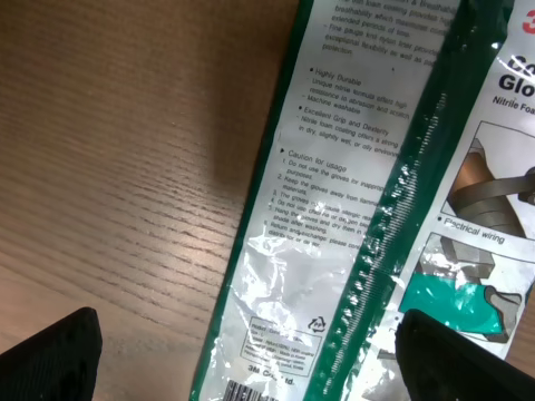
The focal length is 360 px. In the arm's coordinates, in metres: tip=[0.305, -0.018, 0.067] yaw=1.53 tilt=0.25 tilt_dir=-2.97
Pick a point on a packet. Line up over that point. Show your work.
Packet: at (392, 227)
Spot straight below the gripper: (252, 240)
Error right in the image: about 0.061 m
Error up in the image: about 0.009 m
Image right, in the arm's axes = (cos(yaw), sin(yaw)) = (cos(1.53), sin(1.53)) = (0.041, 0.999)
Image up, in the arm's axes = (-sin(yaw), cos(yaw)) = (-0.999, 0.041)
Move = error right * image right + error up * image up = 0.061 * (0.041, 0.999) + 0.009 * (-0.999, 0.041) = (-0.006, 0.061) m
New position = tip + move = (0.305, -0.018) + (-0.006, 0.061) = (0.299, 0.043) m
Distance to move = sqrt((-0.006)^2 + 0.061^2) = 0.061 m
Lined up to begin with (within 0.02 m)? 0.061 >= 0.02, so no
